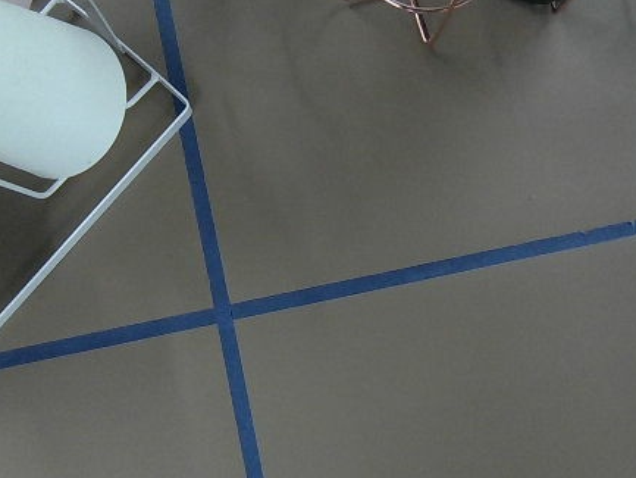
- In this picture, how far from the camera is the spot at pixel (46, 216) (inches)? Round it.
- ~17 inches
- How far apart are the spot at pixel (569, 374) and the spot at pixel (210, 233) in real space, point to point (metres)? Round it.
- ~0.24 metres
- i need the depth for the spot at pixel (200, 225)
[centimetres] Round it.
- ~42 centimetres
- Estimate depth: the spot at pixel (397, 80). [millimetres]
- ~439 millimetres
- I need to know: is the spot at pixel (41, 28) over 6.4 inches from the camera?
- yes
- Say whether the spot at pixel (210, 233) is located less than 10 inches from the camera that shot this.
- no
